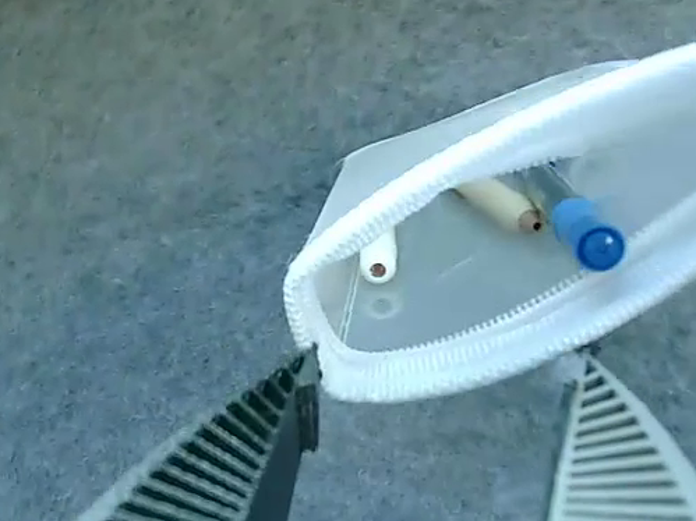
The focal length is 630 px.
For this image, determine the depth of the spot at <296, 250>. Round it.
roughly 0.32 m
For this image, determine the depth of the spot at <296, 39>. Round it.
roughly 0.36 m
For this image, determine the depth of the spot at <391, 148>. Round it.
roughly 0.32 m
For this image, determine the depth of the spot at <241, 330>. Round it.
roughly 0.31 m
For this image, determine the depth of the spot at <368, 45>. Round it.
roughly 0.34 m
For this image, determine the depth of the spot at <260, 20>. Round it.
roughly 0.37 m
